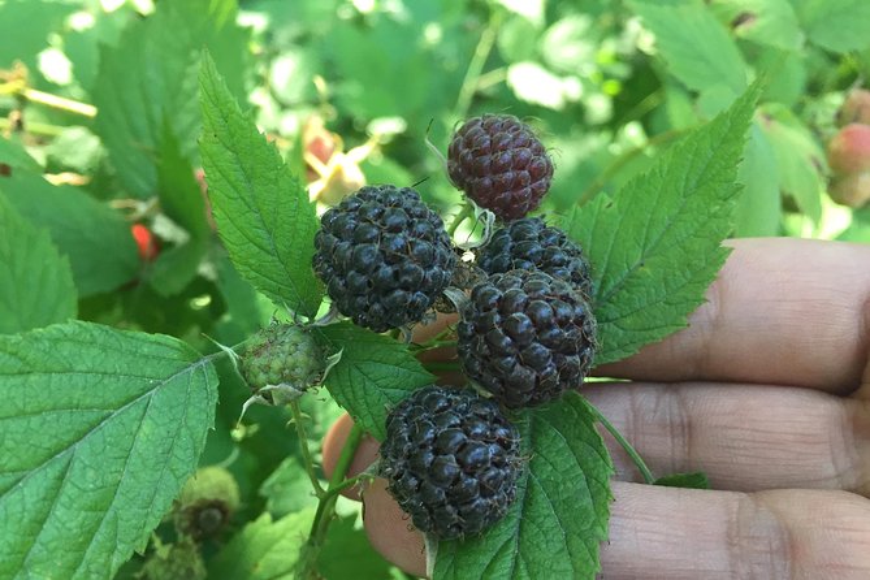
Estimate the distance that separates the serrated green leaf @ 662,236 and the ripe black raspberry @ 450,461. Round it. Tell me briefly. Close to 4 cm.
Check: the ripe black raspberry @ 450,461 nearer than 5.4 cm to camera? No.
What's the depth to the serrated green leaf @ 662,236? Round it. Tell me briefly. About 14 cm from the camera.
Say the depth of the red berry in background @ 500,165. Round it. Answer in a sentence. I'd say 13 cm.
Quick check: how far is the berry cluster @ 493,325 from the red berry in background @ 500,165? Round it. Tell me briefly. 2 cm or so.
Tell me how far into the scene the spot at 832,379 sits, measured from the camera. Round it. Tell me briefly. Looks like 16 cm.
